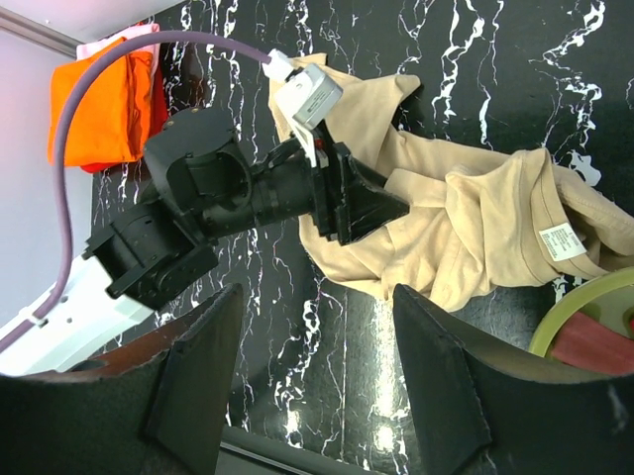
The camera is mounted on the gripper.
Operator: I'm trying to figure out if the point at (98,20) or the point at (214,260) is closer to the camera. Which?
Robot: The point at (214,260)
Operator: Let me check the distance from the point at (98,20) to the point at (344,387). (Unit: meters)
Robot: Approx. 0.790 meters
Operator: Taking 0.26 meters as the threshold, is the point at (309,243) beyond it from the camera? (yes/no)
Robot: Yes
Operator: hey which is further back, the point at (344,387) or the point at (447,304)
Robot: The point at (344,387)
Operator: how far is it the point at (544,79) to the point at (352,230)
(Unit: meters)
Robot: Approx. 0.249 meters
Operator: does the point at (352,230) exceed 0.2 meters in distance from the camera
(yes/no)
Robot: Yes
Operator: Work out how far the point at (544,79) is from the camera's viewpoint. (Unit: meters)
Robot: Approx. 0.389 meters
